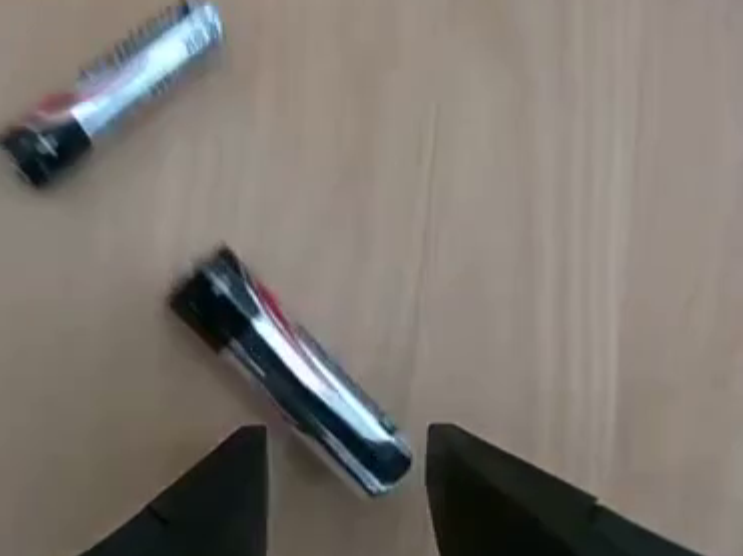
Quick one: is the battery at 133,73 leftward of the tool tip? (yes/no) Yes
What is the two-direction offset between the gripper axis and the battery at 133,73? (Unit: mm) Left by 38 millimetres / up by 60 millimetres
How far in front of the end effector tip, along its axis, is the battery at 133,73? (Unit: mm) 27 millimetres
